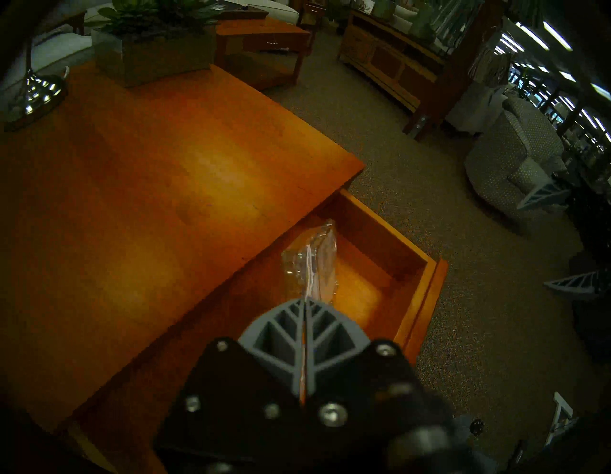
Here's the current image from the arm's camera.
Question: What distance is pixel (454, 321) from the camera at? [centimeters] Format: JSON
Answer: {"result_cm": 103.2}

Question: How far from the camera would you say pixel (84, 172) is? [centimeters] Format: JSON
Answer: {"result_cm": 22.3}

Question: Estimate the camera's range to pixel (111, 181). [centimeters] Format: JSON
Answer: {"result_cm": 22.8}

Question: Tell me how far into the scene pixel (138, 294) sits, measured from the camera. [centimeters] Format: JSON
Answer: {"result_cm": 18.0}

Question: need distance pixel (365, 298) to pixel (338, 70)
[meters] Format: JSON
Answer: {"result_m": 3.008}

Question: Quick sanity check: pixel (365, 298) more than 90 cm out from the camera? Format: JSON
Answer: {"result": false}

